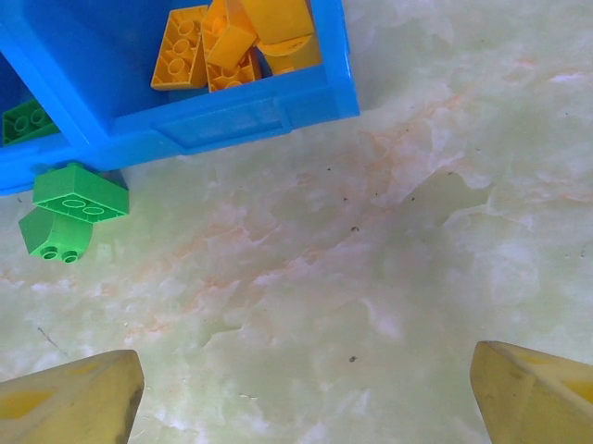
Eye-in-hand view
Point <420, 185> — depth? 207mm from the camera.
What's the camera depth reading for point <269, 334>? About 209mm from the camera.
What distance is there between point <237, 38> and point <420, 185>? About 136mm apart.
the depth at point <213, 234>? Estimated at 235mm.
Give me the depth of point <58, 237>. Depth: 238mm.
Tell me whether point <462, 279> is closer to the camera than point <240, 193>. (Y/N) Y
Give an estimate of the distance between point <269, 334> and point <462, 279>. Straight line: 111mm.
